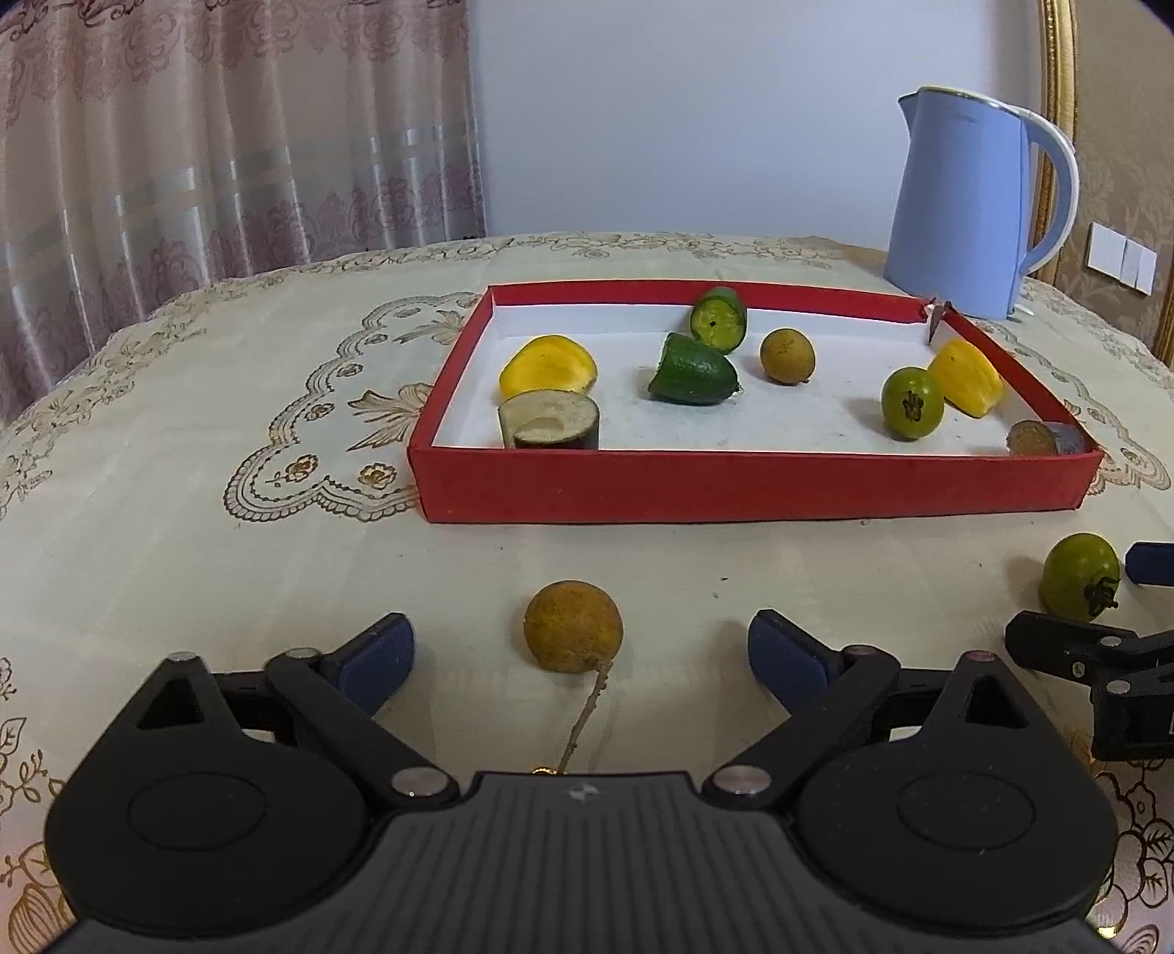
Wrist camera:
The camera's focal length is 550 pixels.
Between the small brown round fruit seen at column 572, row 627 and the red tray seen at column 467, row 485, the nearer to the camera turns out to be the small brown round fruit.
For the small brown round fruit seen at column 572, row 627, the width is 2.6 centimeters.
